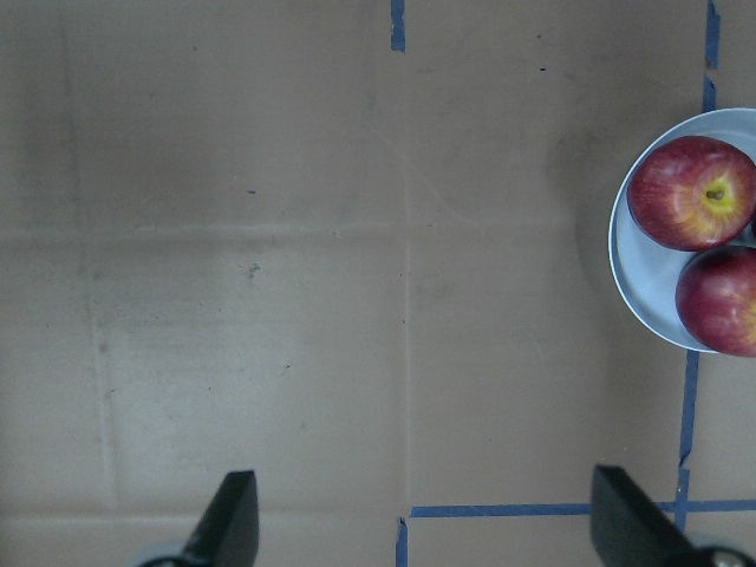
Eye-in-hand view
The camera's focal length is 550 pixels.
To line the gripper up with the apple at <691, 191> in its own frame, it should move 19cm right and 10cm up.
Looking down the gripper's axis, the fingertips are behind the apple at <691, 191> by 21cm.
